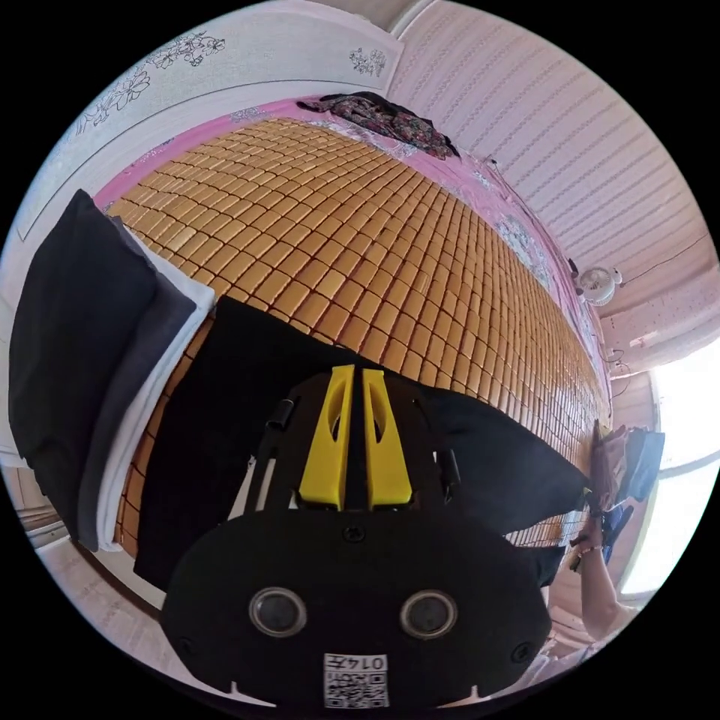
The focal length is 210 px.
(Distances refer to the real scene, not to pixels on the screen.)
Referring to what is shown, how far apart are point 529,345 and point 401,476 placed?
48.5 cm

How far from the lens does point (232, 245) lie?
202 mm

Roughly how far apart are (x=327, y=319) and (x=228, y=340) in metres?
0.105

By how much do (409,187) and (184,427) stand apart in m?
0.579

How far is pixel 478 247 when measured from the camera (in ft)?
1.295

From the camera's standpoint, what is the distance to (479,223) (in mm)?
445

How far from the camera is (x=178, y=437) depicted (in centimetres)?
14.5

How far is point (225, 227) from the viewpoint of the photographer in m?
0.202

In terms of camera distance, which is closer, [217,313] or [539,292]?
[217,313]

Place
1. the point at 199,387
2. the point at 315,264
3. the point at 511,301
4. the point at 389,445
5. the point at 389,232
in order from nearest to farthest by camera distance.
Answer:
the point at 389,445 < the point at 199,387 < the point at 315,264 < the point at 389,232 < the point at 511,301

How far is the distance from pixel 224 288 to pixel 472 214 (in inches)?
24.31

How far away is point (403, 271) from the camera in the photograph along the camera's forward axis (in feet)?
0.924

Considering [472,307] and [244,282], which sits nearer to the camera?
[244,282]

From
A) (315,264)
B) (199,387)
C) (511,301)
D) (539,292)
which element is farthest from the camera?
(539,292)

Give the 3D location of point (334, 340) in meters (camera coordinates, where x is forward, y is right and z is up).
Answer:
(0.219, -0.029, 0.028)

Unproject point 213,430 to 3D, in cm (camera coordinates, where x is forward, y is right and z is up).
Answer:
(16.2, -13.7, -5.8)

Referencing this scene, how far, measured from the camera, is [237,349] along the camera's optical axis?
0.183 metres

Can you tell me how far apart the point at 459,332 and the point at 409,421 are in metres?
0.254

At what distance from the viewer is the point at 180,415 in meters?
0.150

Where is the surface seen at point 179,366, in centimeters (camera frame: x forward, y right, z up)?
(15.9, -17.7, 0.1)

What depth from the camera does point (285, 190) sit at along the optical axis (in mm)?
247

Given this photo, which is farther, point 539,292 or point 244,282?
point 539,292
